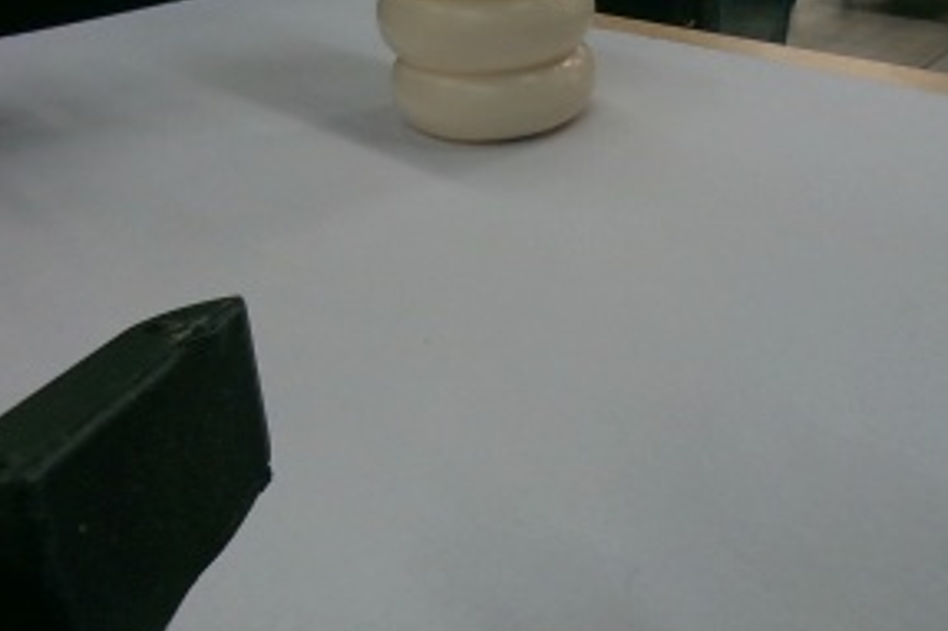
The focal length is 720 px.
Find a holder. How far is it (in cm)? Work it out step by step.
Position in the image: (490, 41)
Opposite edges: (384, 39), (583, 39)
Size in pixels = 583 - 384 = 199 px
Physical size ≈ 9.2 cm
Distance from the camera = focal length * physical size / size in pixels = 720 * 9.2 / 199 = 33.3 cm
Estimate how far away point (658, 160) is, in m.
0.324
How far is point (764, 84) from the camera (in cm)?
40.2
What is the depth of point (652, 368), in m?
0.209
